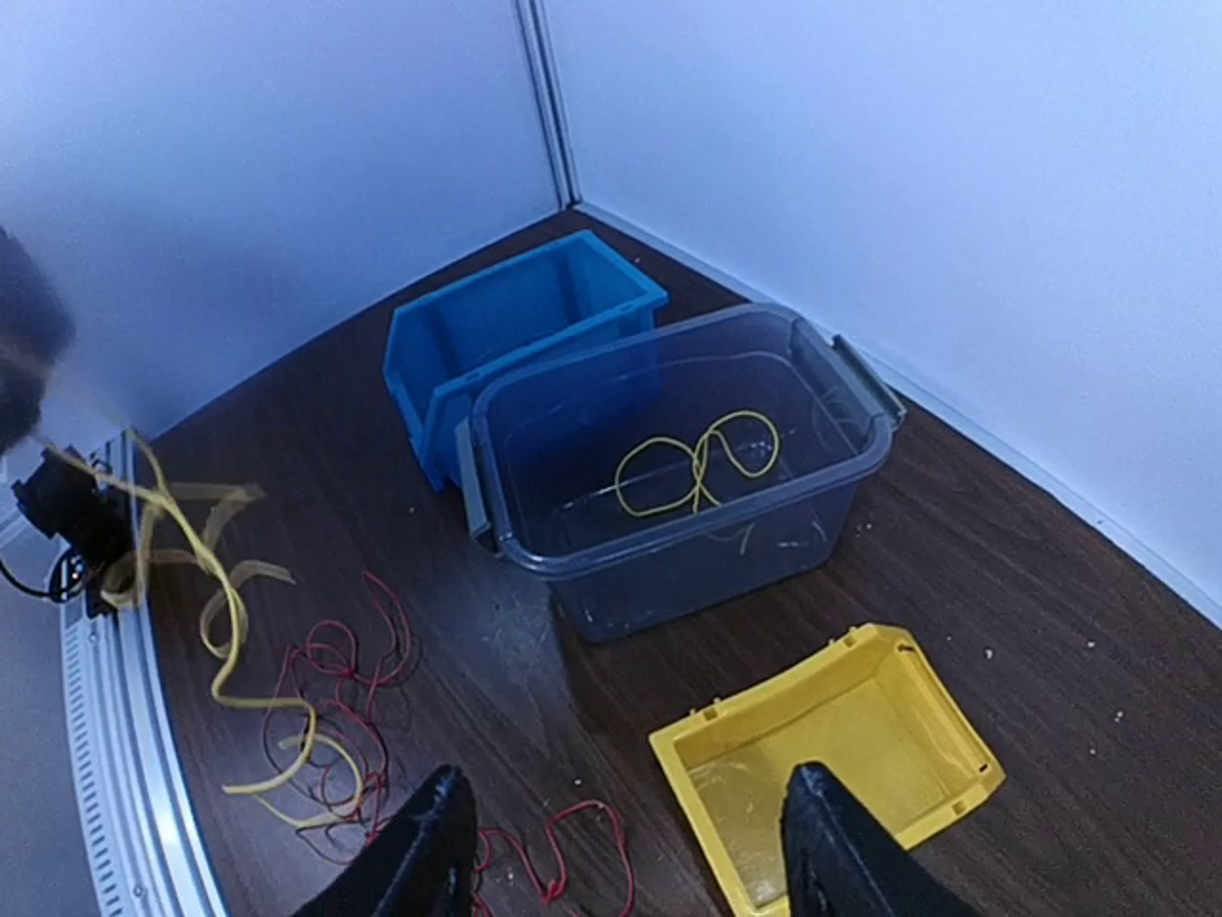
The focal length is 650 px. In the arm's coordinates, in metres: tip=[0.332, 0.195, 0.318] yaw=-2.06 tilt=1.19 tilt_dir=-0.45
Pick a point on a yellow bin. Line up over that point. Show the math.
Yellow bin: at (863, 707)
Where the gripper would land: (690, 914)
Offset right in the image ~ 0.121 m
Offset up in the image ~ 0.121 m
Image right, in the arm's axes = (cos(yaw), sin(yaw)) = (cos(-2.06), sin(-2.06)) = (-0.470, -0.883)
Image up, in the arm's axes = (-sin(yaw), cos(yaw)) = (0.883, -0.470)
Move = offset right * image right + offset up * image up = 0.121 * (-0.470, -0.883) + 0.121 * (0.883, -0.470) = (0.050, -0.164) m
Goal = tip + move = (0.332, 0.195) + (0.050, -0.164) = (0.382, 0.031) m
Distance to move = sqrt(0.050**2 + (-0.164)**2) = 0.171 m
Lined up before moving (within 0.02 m)? 0.171 >= 0.02, so no
